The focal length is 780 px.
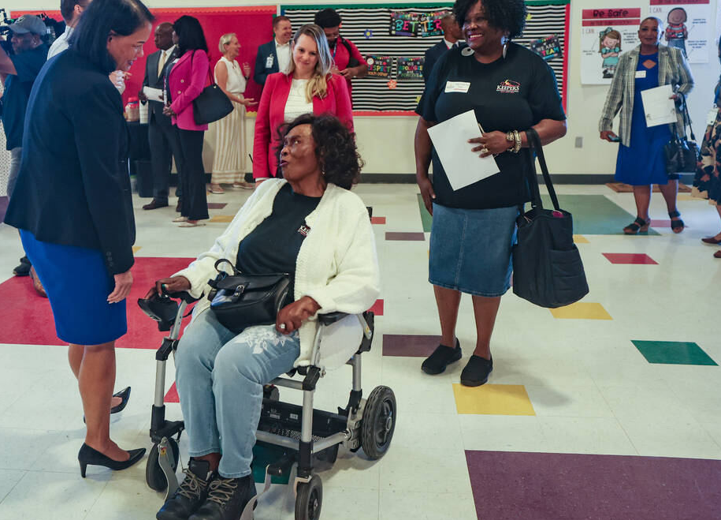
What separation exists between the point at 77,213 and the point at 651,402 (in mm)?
2232

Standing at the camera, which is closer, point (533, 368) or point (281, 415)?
point (281, 415)

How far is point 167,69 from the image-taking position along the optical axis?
6.40 metres

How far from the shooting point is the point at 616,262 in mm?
5181

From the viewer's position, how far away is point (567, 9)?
26.1 feet

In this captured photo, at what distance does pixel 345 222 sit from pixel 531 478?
1.00m

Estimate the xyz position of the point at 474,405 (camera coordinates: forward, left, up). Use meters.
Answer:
(3.05, -0.44, -0.56)

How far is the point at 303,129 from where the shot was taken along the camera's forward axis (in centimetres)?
247

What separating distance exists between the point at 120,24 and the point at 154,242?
362cm

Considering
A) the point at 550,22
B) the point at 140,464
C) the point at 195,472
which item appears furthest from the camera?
the point at 550,22

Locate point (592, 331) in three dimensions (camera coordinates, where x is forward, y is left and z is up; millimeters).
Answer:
(3896, -1132, -345)

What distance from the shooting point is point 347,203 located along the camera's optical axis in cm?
246

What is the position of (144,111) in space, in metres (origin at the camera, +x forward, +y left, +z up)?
(7.76, 2.18, 1.49)

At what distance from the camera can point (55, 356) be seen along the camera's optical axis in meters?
3.46

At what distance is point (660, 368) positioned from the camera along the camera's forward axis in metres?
3.42

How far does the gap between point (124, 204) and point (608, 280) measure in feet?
10.9

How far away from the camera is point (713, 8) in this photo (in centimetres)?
787

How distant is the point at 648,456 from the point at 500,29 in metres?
1.58

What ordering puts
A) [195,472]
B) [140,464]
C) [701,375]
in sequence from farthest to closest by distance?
1. [701,375]
2. [140,464]
3. [195,472]

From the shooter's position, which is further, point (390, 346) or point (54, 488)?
point (390, 346)

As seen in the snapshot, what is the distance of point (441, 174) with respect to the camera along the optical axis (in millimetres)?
3148

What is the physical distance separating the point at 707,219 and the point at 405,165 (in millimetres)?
3081

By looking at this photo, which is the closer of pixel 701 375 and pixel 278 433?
pixel 278 433
